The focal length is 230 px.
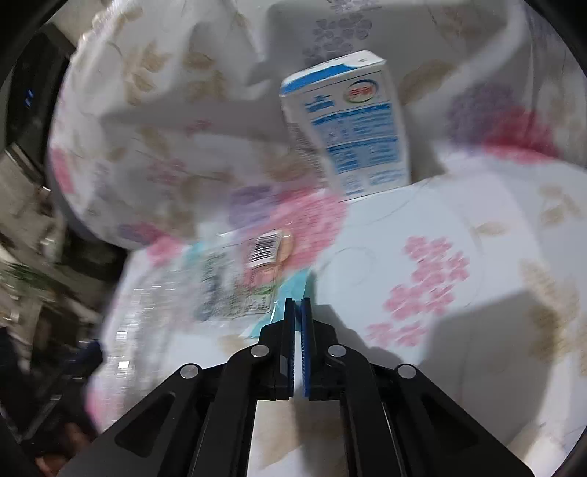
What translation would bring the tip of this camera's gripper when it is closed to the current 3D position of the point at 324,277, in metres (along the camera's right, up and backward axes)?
(0.017, 0.019, -0.015)

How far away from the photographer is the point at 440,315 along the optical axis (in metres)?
0.10

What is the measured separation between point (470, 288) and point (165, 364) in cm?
23.8

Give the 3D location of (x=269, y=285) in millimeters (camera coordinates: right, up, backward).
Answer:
(-18, -25, -159)

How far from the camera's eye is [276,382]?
6.7 cm

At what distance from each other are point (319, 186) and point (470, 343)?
177mm

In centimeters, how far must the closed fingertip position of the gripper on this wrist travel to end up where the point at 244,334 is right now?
4.3

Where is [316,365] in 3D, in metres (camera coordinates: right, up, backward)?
(0.007, -0.042, -0.075)

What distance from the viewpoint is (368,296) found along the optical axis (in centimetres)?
12.3

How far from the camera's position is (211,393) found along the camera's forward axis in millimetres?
62

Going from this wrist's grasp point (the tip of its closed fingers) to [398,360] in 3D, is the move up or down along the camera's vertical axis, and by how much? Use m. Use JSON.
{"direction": "down", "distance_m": 0.018}

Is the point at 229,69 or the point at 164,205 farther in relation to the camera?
the point at 164,205

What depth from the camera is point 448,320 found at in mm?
93

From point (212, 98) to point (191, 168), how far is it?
3.23 inches

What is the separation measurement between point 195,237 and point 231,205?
8.0 cm

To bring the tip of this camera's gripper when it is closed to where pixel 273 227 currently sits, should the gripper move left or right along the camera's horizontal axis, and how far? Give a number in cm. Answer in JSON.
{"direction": "left", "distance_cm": 2.1}

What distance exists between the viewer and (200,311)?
0.18 m

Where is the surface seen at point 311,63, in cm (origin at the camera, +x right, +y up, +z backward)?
(1.1, 12.7, -11.5)

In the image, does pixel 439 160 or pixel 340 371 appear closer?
pixel 340 371

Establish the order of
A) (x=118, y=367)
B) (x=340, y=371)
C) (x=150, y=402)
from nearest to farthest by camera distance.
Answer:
(x=150, y=402) → (x=340, y=371) → (x=118, y=367)

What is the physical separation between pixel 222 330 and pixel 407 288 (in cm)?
12.8

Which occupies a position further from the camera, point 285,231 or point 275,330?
point 285,231

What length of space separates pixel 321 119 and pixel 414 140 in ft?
0.30

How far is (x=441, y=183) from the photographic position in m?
0.14

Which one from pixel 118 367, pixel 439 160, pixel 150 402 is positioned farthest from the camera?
pixel 118 367

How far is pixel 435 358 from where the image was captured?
8.5 cm

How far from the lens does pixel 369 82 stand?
95 millimetres
